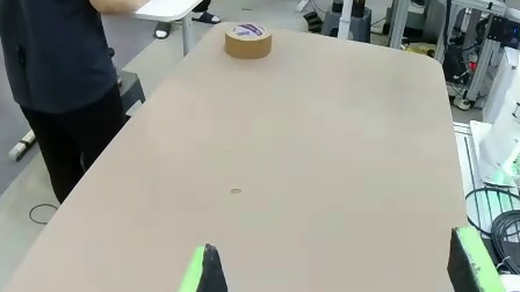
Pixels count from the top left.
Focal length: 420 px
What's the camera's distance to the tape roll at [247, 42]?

918 mm.

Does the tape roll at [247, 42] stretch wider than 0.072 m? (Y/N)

Y.

